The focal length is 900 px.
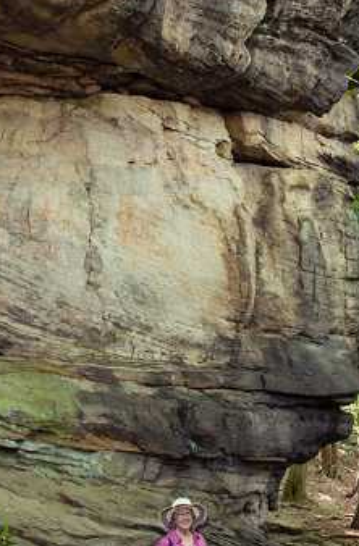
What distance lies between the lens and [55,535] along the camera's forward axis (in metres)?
8.48

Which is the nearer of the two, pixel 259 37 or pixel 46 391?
pixel 46 391

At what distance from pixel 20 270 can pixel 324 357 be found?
4074mm

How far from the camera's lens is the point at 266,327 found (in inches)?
454

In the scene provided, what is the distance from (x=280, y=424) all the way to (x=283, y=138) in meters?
3.88

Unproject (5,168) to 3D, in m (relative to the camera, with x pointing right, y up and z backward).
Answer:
(-2.06, 1.24, -10.61)

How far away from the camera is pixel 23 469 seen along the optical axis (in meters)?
9.28

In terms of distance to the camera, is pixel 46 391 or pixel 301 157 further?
pixel 301 157

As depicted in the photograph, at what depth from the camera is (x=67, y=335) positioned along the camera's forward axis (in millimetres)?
10389

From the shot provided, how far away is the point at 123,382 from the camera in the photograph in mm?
10347

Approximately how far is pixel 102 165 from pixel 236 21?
249 cm

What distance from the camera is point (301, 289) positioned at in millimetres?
11890

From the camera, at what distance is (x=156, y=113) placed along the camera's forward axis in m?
11.3

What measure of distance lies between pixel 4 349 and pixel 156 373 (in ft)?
5.69

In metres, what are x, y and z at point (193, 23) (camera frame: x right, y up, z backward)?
(0.16, 3.02, -10.59)

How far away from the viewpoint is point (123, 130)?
36.3 feet

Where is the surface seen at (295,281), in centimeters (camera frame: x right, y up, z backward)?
(151, -11, -1186)

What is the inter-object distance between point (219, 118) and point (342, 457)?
649 inches

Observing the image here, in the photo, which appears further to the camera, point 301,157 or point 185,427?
point 301,157

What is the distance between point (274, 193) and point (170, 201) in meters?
1.69

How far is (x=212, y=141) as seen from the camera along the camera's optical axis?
11.7 m
